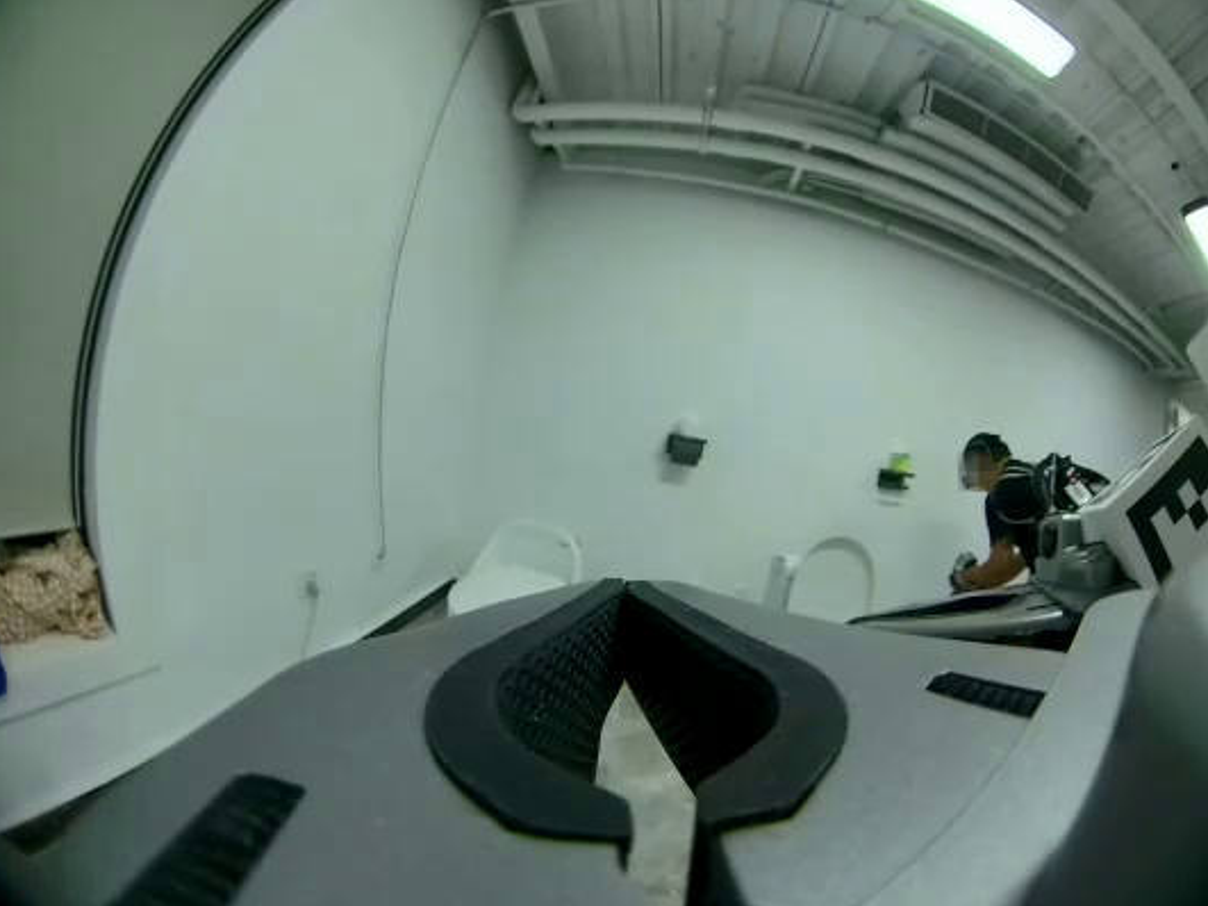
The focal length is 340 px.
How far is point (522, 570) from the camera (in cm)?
125.6
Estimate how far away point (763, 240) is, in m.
1.613
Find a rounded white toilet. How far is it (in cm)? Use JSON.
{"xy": [513, 565], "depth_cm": 127.0}
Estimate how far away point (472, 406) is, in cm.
166.2
